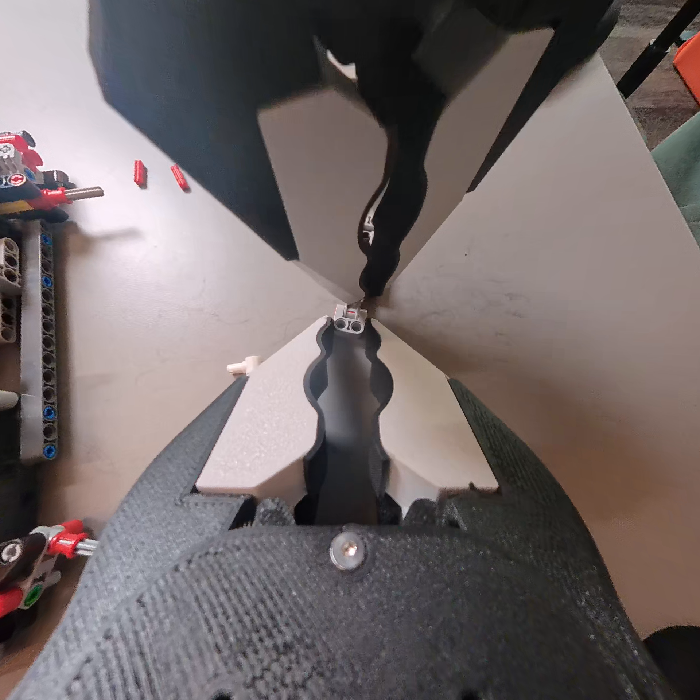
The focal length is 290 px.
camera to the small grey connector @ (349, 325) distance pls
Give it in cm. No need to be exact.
15 cm
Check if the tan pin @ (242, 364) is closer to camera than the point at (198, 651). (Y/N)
N
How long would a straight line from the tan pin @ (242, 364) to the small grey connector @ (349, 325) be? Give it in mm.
55 mm
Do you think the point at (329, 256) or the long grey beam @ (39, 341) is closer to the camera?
The point at (329, 256)
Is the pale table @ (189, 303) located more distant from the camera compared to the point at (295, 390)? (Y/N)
Y
